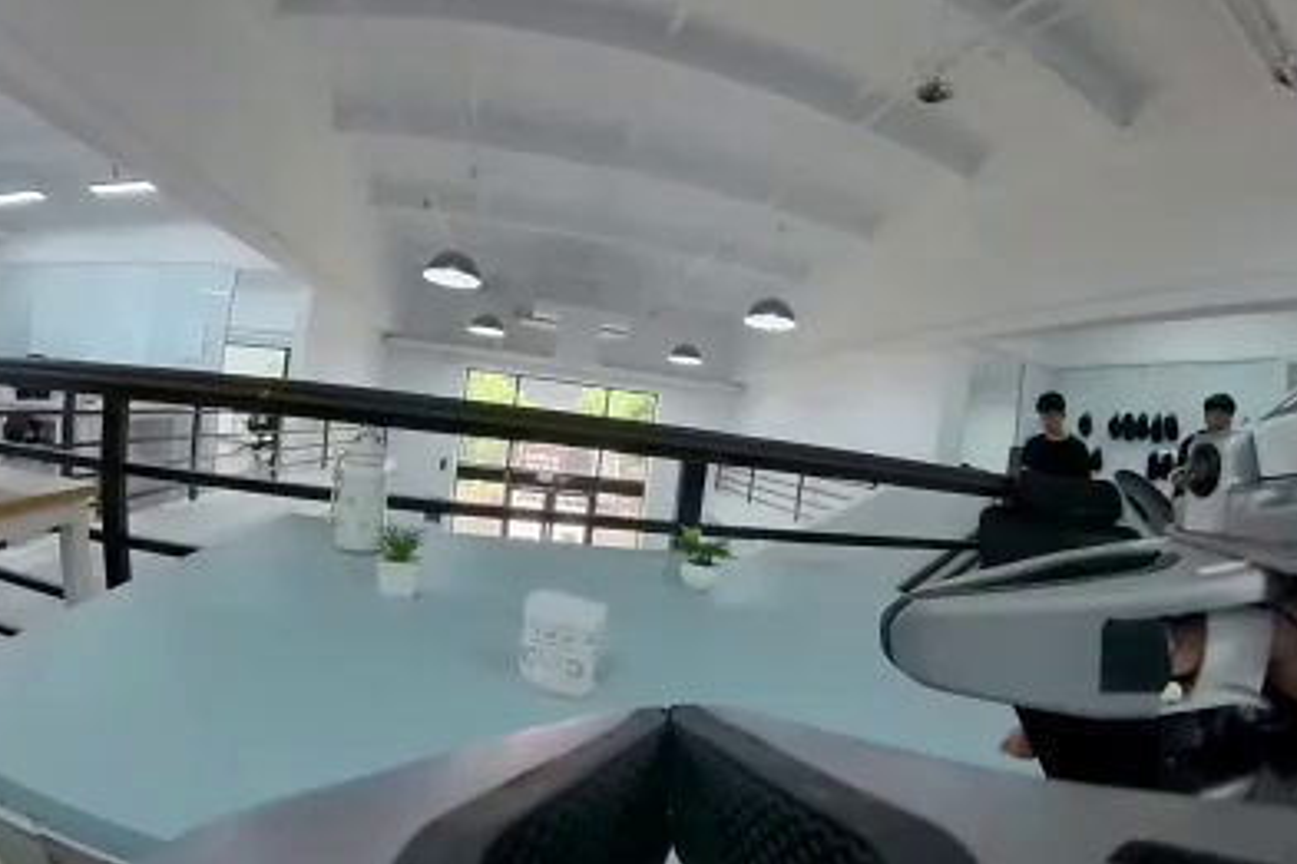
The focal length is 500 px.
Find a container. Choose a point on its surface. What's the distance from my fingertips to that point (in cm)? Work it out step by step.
Where the fingertips would meet: at (697, 701), depth ≈ 11.0 cm
Container: at (567, 643), depth ≈ 41.7 cm
Ahead = object depth − fingertip depth = 41.7 − 11.0 = 30.7 cm
Right of the fingertips ≈ -9.1 cm
Down from the fingertips ≈ 9.6 cm
Distance = √(ahead² + right² + down²) = √(30.7² + (-9.1)² + 9.6²) = 33.4 cm
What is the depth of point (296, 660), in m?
0.379
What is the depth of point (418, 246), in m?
5.998
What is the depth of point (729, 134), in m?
3.866
